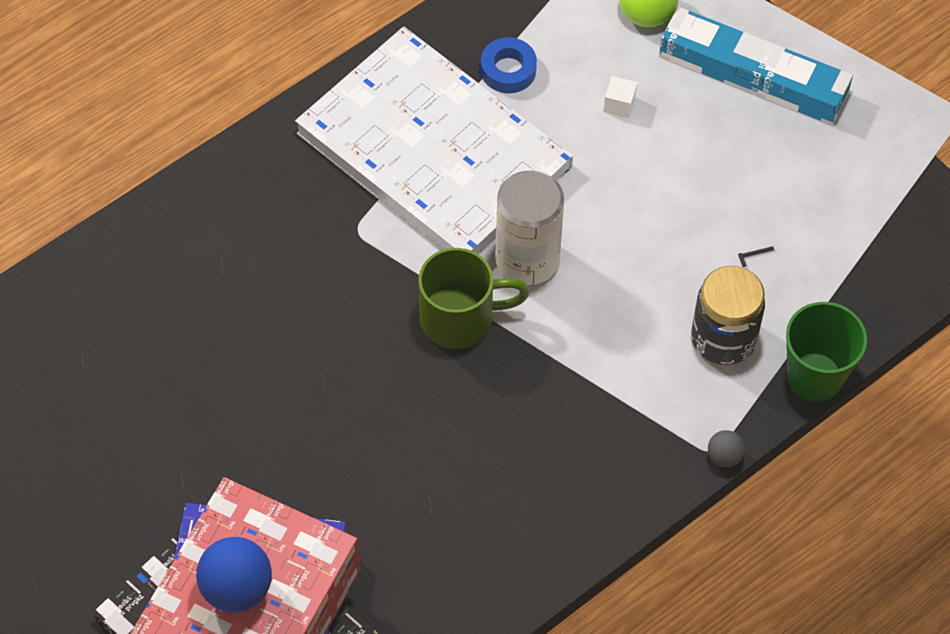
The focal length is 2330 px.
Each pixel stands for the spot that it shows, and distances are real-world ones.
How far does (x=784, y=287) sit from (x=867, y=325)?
92mm

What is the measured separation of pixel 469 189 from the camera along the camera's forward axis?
2.392m

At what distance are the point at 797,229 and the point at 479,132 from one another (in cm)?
34.4

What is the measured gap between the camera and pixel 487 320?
2317mm

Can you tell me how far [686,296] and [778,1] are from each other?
4.453 feet

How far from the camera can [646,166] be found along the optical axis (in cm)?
243.6

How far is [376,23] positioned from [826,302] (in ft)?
4.846

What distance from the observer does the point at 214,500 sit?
2.120 meters

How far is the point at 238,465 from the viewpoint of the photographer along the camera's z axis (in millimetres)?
2269

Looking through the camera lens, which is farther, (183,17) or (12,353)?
(183,17)

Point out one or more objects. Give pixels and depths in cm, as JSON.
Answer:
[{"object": "book", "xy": [428, 141], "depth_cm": 242.1}]

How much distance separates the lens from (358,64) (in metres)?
2.499

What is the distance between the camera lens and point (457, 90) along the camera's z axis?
2452 millimetres

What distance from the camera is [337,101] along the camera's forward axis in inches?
96.24

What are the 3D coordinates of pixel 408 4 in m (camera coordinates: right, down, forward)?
(-0.103, -0.483, 3.603)

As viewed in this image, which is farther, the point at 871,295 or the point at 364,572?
the point at 871,295

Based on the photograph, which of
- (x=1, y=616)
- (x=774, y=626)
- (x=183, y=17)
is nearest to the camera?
(x=1, y=616)

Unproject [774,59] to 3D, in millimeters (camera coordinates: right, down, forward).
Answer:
(317, -272, 2460)
